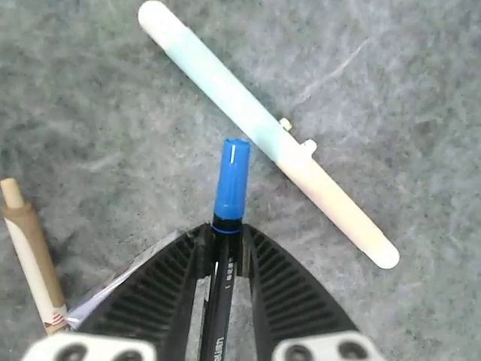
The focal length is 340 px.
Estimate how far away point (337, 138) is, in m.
0.144
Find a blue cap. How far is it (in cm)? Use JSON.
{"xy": [231, 181], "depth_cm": 12.0}
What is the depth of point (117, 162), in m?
0.145
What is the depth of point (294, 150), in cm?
13.6
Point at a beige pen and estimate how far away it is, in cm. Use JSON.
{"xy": [26, 249], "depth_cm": 14.8}
